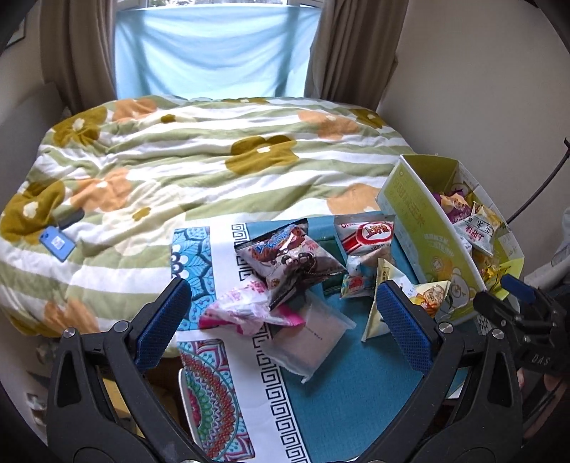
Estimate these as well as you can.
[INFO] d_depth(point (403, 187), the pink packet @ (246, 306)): 12.0 cm
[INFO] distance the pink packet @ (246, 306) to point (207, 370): 11.6 cm
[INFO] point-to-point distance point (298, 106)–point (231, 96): 43.1 cm
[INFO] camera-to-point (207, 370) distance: 22.8 cm
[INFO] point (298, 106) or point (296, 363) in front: point (296, 363)
